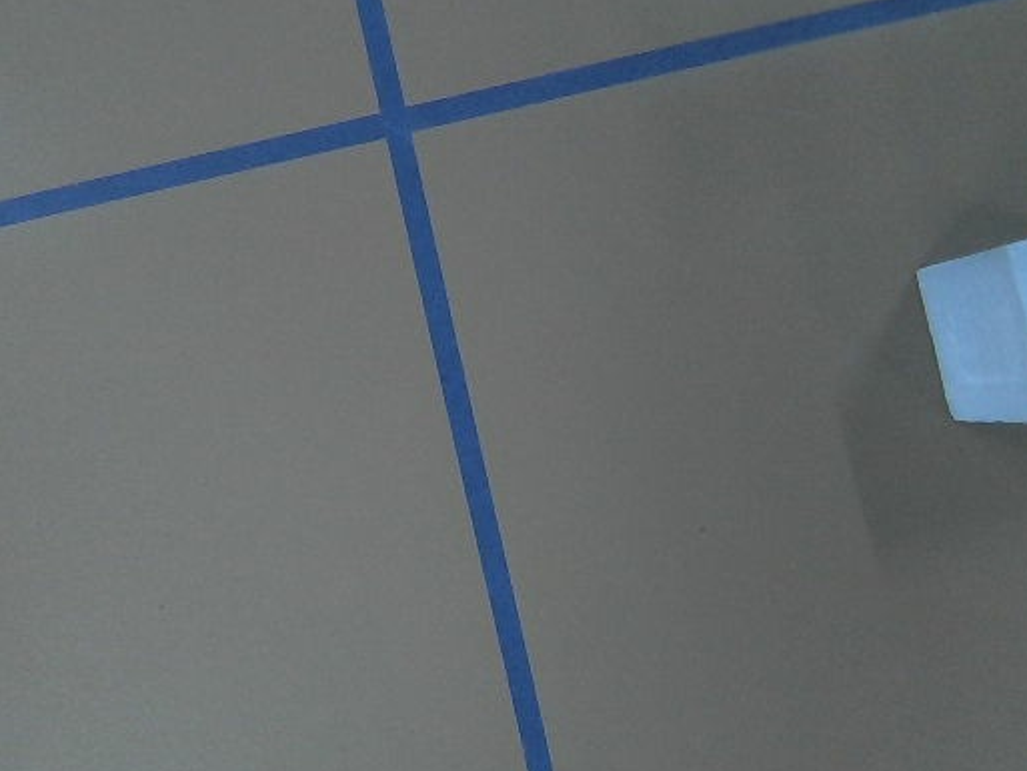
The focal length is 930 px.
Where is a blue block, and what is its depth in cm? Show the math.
Pixel: (989, 299)
Edge pixels: (985, 251), (985, 421)
Span in pixels = 421 - 251 = 170 px
True span ≈ 6.4 cm
Depth = focal length · true span / span in pixels = 930 · 6.4 / 170 = 35.0 cm
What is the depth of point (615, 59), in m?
0.364
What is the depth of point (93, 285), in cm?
36.9
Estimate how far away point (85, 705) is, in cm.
37.6
